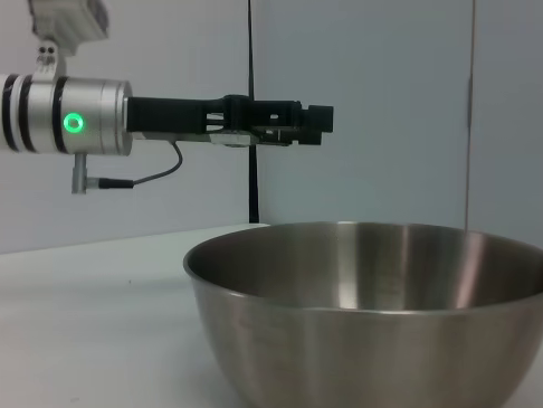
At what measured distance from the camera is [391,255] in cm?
49.2

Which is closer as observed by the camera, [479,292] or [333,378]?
[333,378]

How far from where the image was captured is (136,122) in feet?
1.644

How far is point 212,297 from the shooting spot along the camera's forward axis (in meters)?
0.352

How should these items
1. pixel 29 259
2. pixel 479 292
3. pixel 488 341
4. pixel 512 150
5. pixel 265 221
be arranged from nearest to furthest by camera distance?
pixel 488 341 < pixel 479 292 < pixel 512 150 < pixel 29 259 < pixel 265 221

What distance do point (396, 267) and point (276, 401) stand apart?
170 millimetres

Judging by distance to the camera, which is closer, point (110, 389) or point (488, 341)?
point (488, 341)

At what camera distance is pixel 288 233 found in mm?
501

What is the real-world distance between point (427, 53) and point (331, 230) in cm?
27.8

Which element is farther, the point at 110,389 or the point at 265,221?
the point at 265,221

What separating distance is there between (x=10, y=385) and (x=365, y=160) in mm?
484

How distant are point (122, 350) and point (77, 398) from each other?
0.274 feet

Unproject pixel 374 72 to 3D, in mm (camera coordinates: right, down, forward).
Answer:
(117, -149, 765)

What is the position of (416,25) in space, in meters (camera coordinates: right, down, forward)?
(0.149, -0.184, 0.699)

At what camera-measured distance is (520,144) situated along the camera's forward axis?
60.8 centimetres

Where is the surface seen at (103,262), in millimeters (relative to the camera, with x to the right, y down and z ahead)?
(-194, 67, 783)

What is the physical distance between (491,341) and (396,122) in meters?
0.454

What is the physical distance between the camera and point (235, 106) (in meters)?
0.496

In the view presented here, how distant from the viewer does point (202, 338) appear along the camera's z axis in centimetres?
53.1

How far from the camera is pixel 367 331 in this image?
0.311 metres

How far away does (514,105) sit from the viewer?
608 mm

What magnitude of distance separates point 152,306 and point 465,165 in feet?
1.084

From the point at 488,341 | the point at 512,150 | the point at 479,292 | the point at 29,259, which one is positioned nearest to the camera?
the point at 488,341
